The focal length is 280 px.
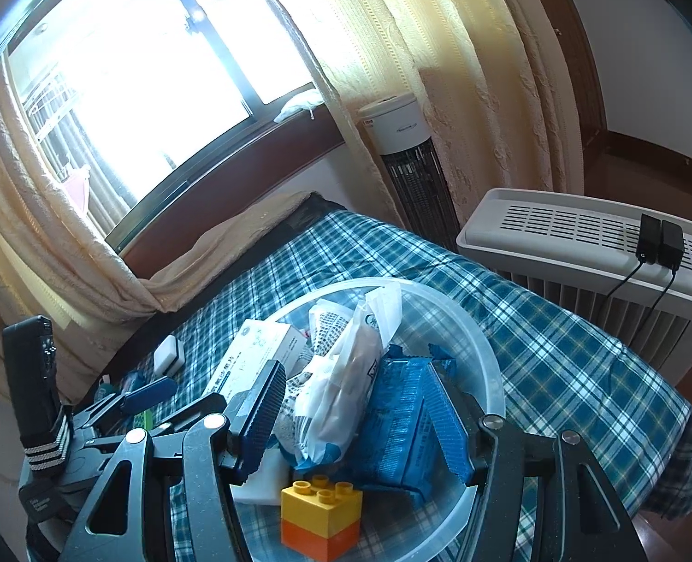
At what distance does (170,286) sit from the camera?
1.573 feet

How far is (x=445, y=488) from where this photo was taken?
4.65 inches

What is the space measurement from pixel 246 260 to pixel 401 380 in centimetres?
40.4

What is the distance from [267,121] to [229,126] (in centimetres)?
11.9

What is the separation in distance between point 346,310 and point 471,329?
0.095m

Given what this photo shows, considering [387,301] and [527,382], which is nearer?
[527,382]

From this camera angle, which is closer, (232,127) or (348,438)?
(348,438)

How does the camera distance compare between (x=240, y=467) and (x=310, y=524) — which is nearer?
(x=240, y=467)

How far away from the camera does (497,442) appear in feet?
0.205

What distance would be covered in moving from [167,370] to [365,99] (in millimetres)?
615

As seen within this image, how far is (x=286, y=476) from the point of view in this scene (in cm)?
14.0

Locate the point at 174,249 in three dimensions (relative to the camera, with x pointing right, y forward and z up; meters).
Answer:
(-0.366, 0.524, 0.070)

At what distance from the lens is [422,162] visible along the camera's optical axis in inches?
20.52

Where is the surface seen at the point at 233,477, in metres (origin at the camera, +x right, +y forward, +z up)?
(-0.032, 0.061, -0.054)

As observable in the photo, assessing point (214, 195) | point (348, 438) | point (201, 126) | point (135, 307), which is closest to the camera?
point (348, 438)

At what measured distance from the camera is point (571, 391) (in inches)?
4.58

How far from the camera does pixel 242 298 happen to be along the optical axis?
1.287ft

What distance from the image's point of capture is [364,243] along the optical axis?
334mm

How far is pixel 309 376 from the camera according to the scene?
16.2 centimetres

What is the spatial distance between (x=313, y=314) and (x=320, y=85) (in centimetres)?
45.6

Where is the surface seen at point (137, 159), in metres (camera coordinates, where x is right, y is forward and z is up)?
(-0.537, 0.537, 0.319)

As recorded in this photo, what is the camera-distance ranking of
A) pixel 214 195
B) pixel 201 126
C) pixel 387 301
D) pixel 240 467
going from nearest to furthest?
pixel 240 467
pixel 387 301
pixel 214 195
pixel 201 126

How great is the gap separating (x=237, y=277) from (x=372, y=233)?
9.64 inches
